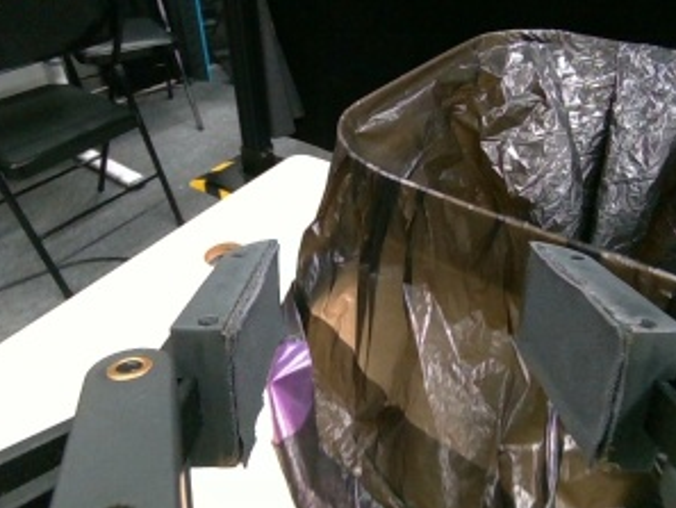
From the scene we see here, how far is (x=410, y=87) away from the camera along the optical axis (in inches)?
7.39

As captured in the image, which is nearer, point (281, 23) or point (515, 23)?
point (515, 23)

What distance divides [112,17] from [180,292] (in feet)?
3.789

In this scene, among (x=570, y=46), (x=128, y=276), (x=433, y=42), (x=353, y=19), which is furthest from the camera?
(x=353, y=19)

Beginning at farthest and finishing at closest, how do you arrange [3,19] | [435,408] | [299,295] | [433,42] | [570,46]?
[433,42]
[3,19]
[570,46]
[299,295]
[435,408]

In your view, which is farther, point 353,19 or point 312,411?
point 353,19

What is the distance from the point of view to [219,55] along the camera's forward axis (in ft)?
8.610

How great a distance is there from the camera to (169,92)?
8.483 feet

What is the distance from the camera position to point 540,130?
0.717 feet

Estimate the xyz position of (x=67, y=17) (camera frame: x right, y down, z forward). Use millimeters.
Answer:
(-658, -577, 1224)

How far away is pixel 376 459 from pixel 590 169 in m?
0.167

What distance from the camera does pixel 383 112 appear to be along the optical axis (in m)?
0.174

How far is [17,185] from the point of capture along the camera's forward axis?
1.868 meters

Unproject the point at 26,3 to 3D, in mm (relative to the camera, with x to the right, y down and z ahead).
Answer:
(-678, -545, 1098)

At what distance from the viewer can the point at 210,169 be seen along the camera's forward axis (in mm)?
2015

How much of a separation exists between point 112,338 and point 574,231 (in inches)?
17.04

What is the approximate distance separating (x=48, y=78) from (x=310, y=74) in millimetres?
978

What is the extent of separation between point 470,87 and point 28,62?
1.357m

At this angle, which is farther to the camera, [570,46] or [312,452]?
[570,46]

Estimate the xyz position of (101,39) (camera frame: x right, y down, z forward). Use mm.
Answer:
(-655, -593, 1391)

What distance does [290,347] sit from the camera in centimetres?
15.0

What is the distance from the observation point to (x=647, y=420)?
0.068m

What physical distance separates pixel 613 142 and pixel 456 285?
14.0cm
